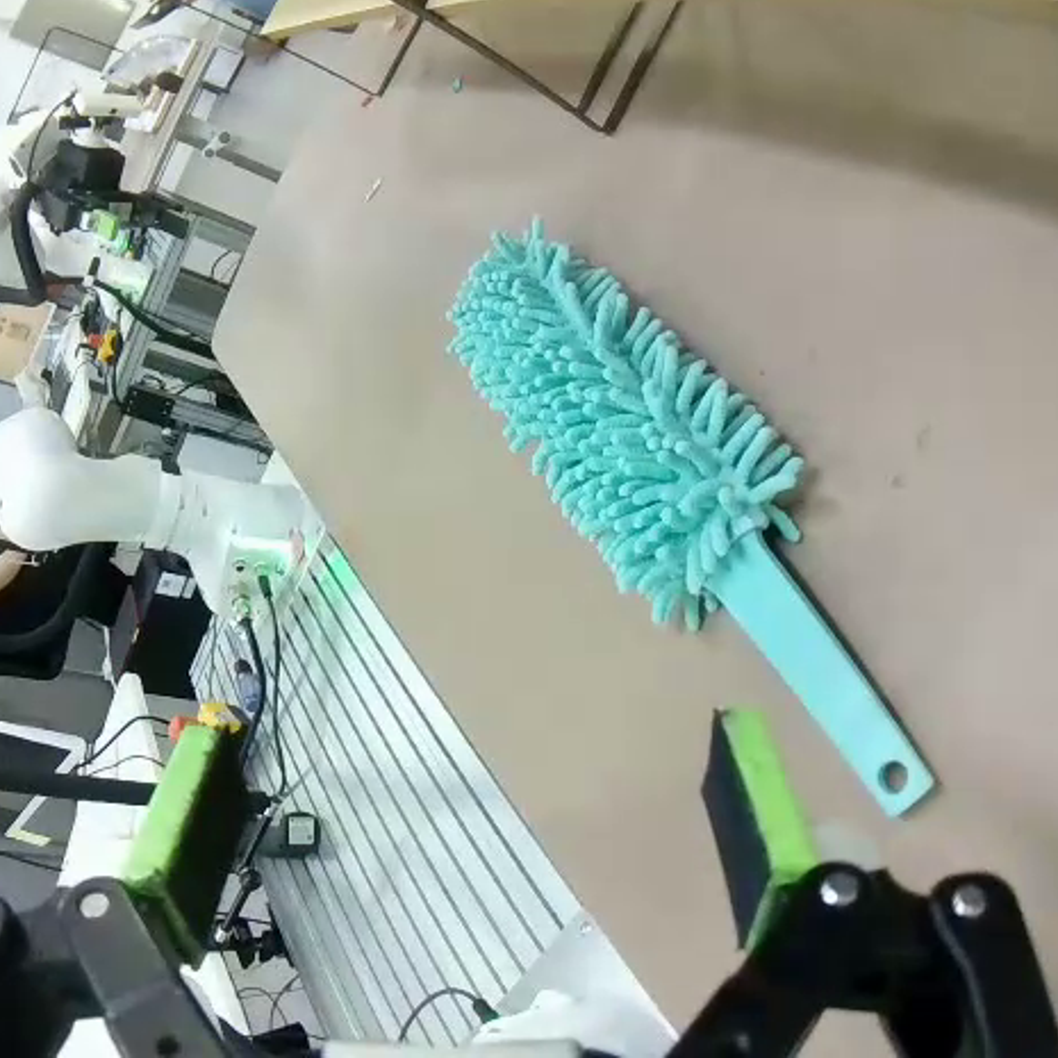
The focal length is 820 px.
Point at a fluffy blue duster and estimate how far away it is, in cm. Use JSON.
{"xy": [658, 460], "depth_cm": 40.7}
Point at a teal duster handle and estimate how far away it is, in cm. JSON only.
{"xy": [749, 585], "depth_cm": 36.2}
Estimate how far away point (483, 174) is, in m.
0.641
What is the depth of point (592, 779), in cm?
42.4
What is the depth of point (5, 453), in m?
0.878
